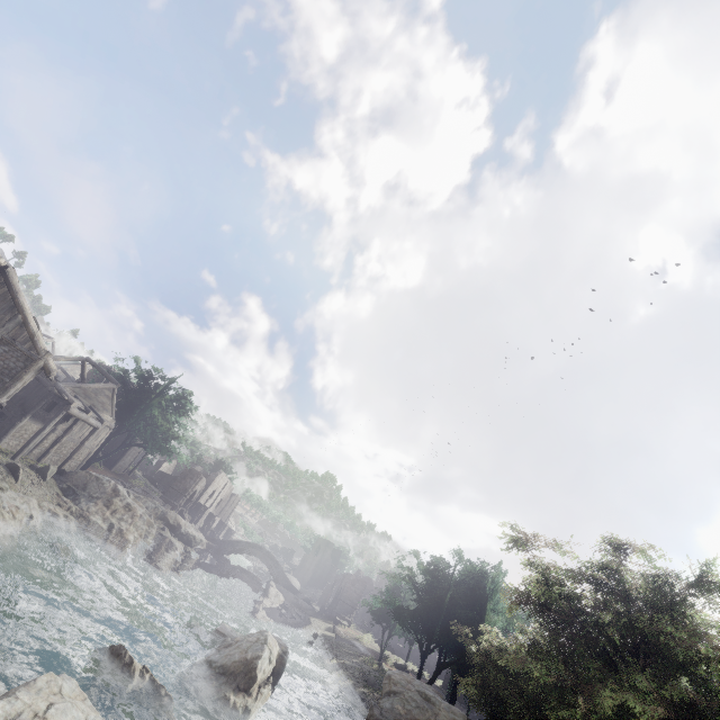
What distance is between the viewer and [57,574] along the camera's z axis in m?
19.1

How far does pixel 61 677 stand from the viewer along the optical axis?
32.5 ft

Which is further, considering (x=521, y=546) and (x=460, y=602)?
(x=460, y=602)

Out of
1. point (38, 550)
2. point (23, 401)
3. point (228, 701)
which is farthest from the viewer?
point (23, 401)

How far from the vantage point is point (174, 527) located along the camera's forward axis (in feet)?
133

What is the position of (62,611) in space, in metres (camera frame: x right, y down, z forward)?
(-13.51, 11.42, 16.34)

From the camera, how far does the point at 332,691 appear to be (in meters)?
25.2

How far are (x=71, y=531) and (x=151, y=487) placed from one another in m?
37.6

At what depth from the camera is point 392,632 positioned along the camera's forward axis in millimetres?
40062

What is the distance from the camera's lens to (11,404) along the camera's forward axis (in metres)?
27.1

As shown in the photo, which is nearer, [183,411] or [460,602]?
[460,602]

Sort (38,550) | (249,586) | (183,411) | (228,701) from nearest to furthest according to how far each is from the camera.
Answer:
1. (228,701)
2. (38,550)
3. (183,411)
4. (249,586)

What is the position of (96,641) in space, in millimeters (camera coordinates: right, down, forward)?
(-11748, 12549, 16031)

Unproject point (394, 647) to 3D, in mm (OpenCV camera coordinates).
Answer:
(5364, 44937, 56281)

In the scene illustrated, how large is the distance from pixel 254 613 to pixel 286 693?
18340 mm

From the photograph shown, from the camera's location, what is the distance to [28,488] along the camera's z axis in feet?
77.7

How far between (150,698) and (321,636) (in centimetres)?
3367

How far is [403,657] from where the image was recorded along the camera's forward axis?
5569 cm

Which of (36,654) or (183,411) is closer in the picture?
(36,654)

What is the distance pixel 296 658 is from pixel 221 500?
56.3 meters

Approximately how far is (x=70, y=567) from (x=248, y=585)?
127 ft

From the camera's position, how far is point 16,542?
18359 millimetres

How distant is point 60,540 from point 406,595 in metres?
35.3
